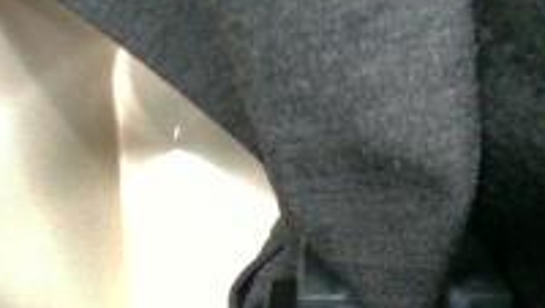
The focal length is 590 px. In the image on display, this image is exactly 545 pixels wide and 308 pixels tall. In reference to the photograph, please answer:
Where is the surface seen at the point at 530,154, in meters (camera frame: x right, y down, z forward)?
(0.032, 0.000, 0.070)

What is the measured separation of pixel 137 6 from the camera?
0.288 feet

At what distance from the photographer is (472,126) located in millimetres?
71

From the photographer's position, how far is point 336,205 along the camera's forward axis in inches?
2.90

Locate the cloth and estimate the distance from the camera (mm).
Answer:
(366, 85), 66 mm

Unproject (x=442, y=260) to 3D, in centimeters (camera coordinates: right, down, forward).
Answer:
(2.2, 1.4, 7.4)

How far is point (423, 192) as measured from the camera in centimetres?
7.0

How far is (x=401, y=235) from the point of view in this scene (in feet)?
0.24

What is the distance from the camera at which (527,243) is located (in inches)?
3.15

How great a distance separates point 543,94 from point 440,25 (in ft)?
0.05

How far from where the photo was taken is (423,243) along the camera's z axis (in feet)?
0.24

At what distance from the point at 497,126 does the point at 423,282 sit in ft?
0.07

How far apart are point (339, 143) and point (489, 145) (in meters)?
0.02

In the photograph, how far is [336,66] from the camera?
6.6 cm
